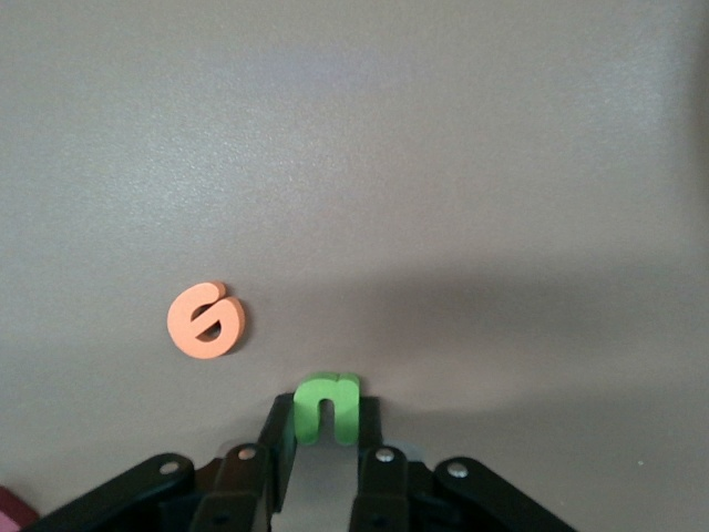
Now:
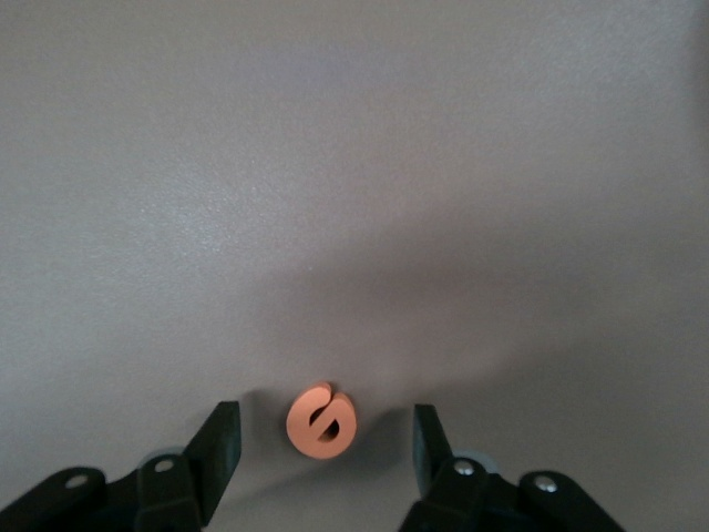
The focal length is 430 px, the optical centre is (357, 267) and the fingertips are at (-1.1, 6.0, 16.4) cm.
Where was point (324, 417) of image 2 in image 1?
[207, 315]
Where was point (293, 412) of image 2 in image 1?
[176, 304]
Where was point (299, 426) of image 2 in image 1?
[180, 319]
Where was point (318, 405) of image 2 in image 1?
[204, 301]
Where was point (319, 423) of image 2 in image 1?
[201, 321]
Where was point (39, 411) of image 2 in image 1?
out of view
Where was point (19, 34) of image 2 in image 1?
out of view
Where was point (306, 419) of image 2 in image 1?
[188, 313]
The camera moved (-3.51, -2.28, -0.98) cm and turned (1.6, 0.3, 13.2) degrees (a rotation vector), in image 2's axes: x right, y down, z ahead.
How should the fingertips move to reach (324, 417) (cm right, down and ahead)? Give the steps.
Match in image 1: (207, 315)
Lens distortion: small
With the camera's turn undone = (207, 315) rotated by (-1.6, -0.3, -13.2) degrees = (220, 361)
Disparity in x = 220 - 324 = -104 px
Pixels from centre = 220 - 357 = -137 px
Depth = (focal length * move right - pixels from centre * move ahead) / disparity = (430 * (-3.51) - (-137) * (-0.98)) / (-104) = (-1509.3 - 134.26) / (-104) = -1643.56 / (-104) = 15.8 cm
Right of the camera = (x - centre x) * depth / focal length = (324 - 357) * 15.8 / 430 = -1.2 cm
Down from the camera = (y - centre y) * depth / focal length = (417 - 267) * 15.8 / 430 = 5.5 cm
Offset = (right, down, depth) - fingertips = (-1.2, 5.5, 15.8) - (-1.1, 6.0, 16.4) = (-0.1, -0.5, -0.6) cm
Is that point where the fingertips would close? yes
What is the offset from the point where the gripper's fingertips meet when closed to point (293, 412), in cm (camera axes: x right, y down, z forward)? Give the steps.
Match in image 1: (176, 304)
Lens distortion: small
With the camera's turn undone = (176, 304) rotated by (-1.6, -0.3, -13.2) degrees = (187, 357)
Disparity in x = 187 - 293 = -106 px
Pixels from centre = 187 - 357 = -170 px
Depth = (focal length * move right - pixels from centre * move ahead) / disparity = (430 * (-3.51) - (-170) * (-0.98)) / (-106) = (-1509.3 - 166.6) / (-106) = -1675.9 / (-106) = 15.8 cm
Right of the camera = (x - centre x) * depth / focal length = (293 - 357) * 15.8 / 430 = -2.4 cm
Down from the camera = (y - centre y) * depth / focal length = (412 - 267) * 15.8 / 430 = 5.3 cm
Offset = (right, down, depth) - fingertips = (-2.4, 5.3, 15.8) - (-1.1, 6.0, 16.4) = (-1.3, -0.7, -0.6) cm
Is that point where the fingertips would close? yes
